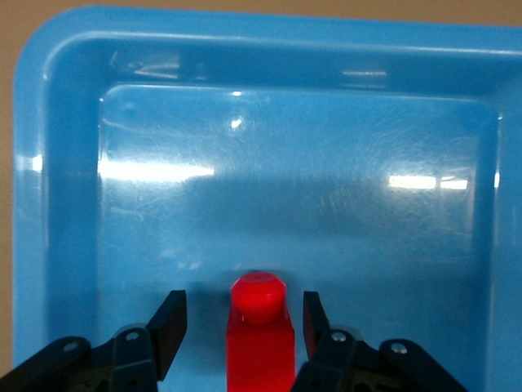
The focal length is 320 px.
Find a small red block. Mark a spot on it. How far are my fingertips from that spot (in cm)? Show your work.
Where the fingertips would meet: pixel (243, 319), depth ≈ 16.4 cm
Small red block: pixel (260, 344), depth ≈ 13.8 cm
Ahead = object depth − fingertip depth = 13.8 − 16.4 = -2.6 cm
Right of the fingertips ≈ 0.9 cm
Down from the fingertips ≈ 0.1 cm
Distance = √(ahead² + right² + down²) = √((-2.6)² + 0.9² + 0.1²) = 2.8 cm
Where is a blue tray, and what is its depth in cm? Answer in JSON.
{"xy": [58, 163], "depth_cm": 14.1}
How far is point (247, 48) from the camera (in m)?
0.140
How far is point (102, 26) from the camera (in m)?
0.134
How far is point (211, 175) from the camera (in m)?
0.165
